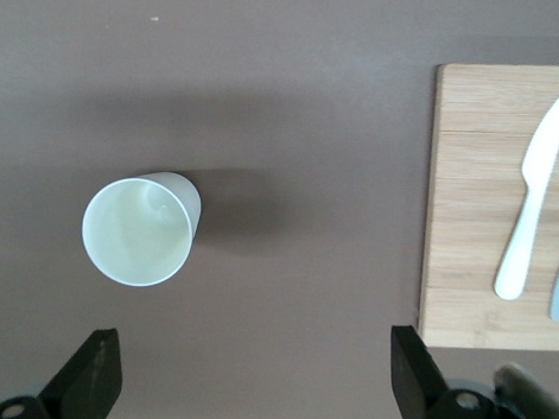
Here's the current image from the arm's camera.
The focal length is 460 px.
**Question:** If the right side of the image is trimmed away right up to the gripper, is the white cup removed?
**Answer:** no

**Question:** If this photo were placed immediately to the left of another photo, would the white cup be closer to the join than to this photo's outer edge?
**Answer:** no

